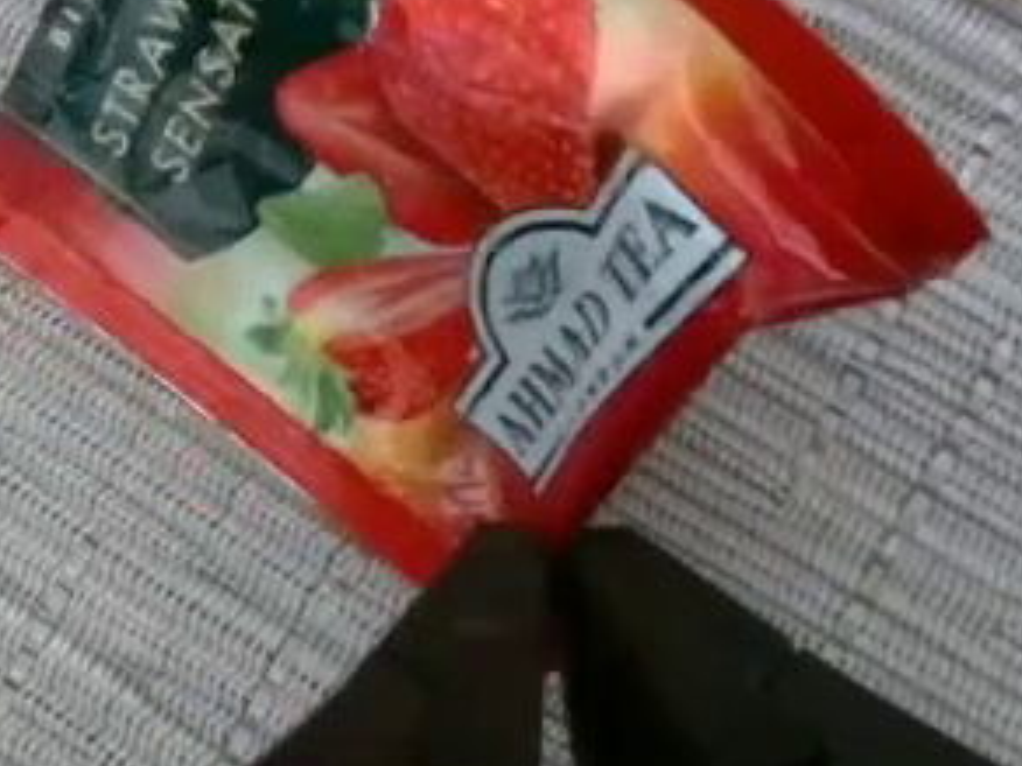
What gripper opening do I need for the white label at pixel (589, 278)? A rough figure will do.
Best guess: 16 millimeters.

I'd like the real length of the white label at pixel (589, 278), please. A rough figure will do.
I'd say 26 millimeters.

